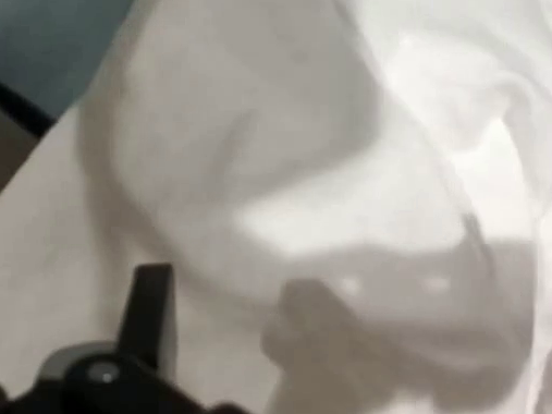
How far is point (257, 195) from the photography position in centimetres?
19.1

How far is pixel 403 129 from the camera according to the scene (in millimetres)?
200

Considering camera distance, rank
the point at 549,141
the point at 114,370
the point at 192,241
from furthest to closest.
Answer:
the point at 549,141, the point at 192,241, the point at 114,370

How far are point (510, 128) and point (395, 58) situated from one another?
0.04 metres

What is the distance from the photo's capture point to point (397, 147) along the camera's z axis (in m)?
0.20

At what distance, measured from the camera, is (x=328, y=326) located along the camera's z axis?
19.1 cm

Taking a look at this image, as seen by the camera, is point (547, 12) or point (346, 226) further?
point (547, 12)

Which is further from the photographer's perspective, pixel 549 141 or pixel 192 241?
pixel 549 141

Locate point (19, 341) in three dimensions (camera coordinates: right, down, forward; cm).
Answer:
(-6.2, 3.2, 18.9)

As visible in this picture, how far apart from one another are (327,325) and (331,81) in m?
0.06

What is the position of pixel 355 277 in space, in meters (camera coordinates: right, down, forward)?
(0.019, 0.017, 0.193)

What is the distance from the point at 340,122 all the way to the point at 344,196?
0.02 metres

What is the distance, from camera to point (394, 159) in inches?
7.79

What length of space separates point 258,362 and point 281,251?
0.03 metres

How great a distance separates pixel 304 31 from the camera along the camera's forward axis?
202 millimetres

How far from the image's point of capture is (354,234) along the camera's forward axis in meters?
0.19

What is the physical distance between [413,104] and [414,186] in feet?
0.08

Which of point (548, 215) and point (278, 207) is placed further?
point (548, 215)

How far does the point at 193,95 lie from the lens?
0.656 ft

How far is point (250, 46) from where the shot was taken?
0.664 feet

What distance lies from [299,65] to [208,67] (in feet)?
0.08

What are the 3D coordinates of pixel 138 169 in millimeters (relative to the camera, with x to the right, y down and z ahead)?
(-34, -9, 196)

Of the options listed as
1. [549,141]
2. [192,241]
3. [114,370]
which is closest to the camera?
[114,370]
